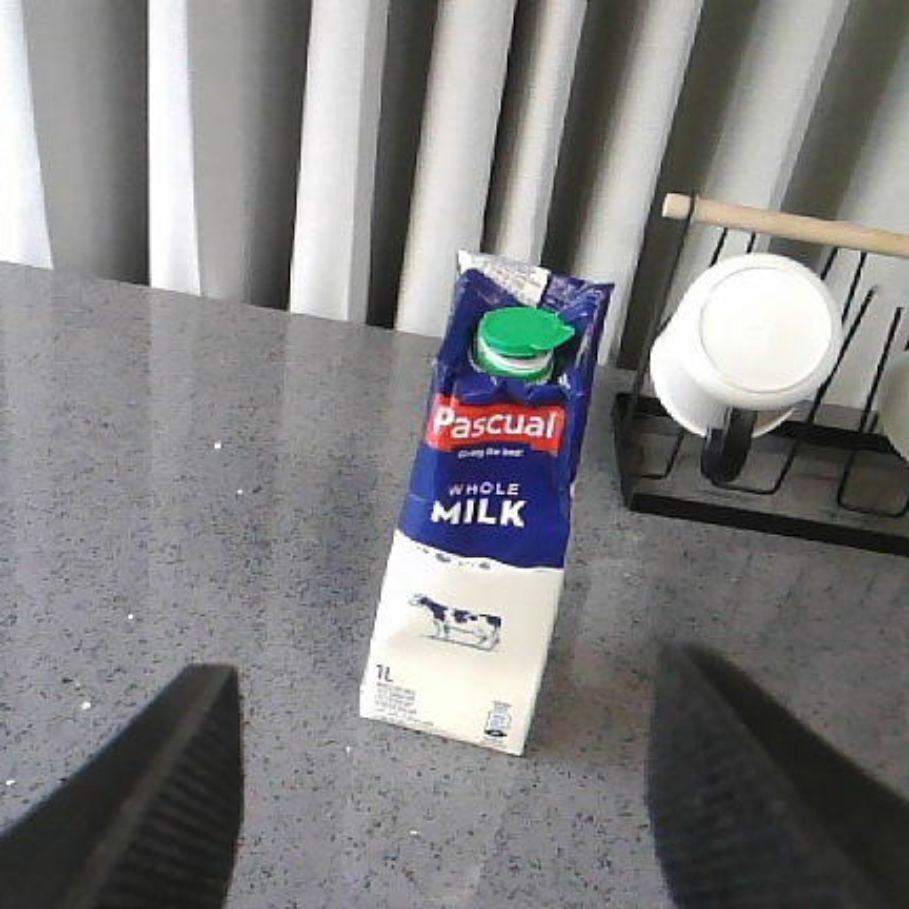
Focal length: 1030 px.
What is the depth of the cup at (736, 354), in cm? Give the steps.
Actual span ≈ 11.6 cm
Endpoints: (676, 420), (814, 272)
Span in the image = √((814 - 676)² + (420 - 272)²) = 202 px
Distance from the camera = focal length · actual span / span in the image = 1030 · 11.6 / 202 = 59.1 cm
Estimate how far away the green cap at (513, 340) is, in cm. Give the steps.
Actual span ≈ 2.8 cm
Endpoints: (479, 334), (553, 348)
Span in the image = √((553 - 479)² + (348 - 334)²) = 75 px
Distance from the camera = focal length · actual span / span in the image = 1030 · 2.8 / 75 = 38.5 cm
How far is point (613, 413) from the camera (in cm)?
73.6
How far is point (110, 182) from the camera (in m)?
0.779
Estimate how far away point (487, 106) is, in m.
0.706
